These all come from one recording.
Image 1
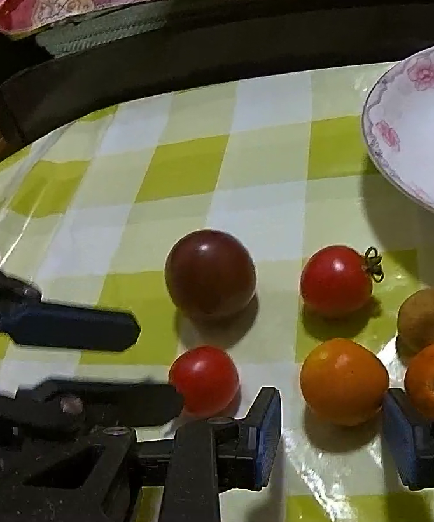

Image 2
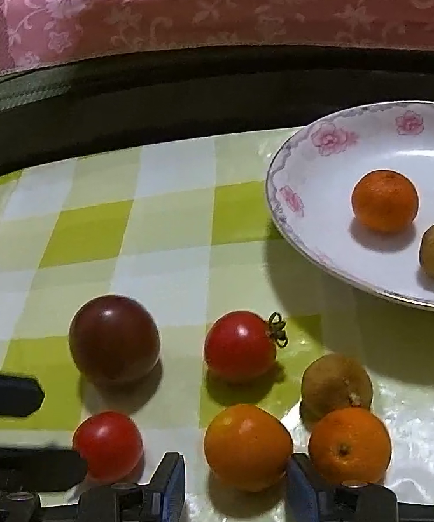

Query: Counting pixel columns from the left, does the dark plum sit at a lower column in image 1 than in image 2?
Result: No
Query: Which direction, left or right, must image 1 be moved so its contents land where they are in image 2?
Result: Left
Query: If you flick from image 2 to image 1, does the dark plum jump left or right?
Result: Right
